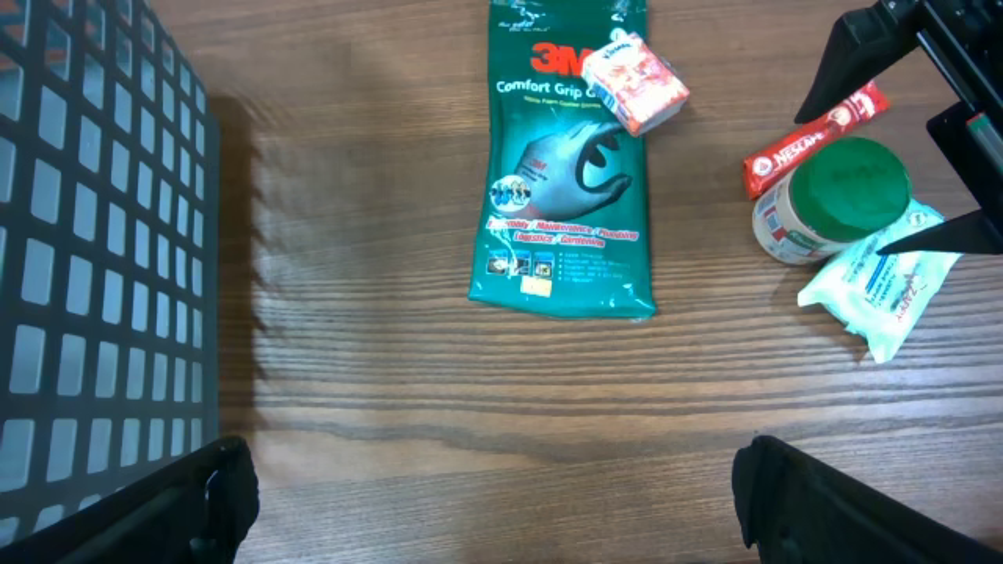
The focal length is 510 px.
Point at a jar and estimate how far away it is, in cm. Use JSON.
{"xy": [840, 196], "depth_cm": 32.0}
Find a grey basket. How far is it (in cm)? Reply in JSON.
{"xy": [110, 132], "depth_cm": 26.4}
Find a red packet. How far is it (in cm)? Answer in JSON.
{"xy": [774, 162], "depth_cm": 40.4}
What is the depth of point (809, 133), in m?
0.411
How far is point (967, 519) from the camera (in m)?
0.355
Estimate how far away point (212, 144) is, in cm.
40.0
